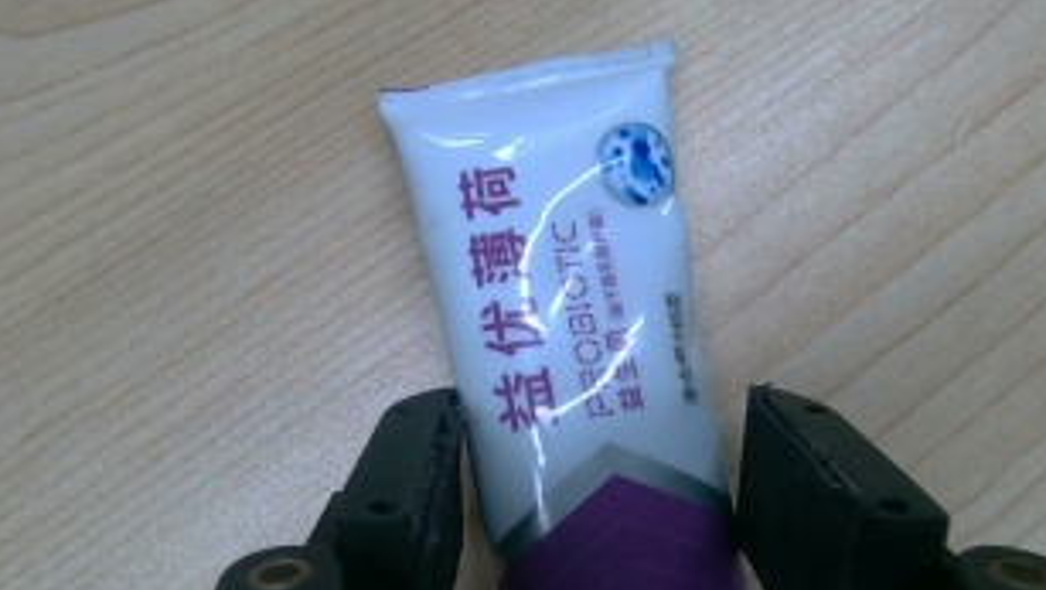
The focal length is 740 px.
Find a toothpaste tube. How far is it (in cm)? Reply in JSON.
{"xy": [533, 141], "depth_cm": 10.6}
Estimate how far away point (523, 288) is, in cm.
10.1
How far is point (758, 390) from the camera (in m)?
0.089
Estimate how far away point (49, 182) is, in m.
0.122
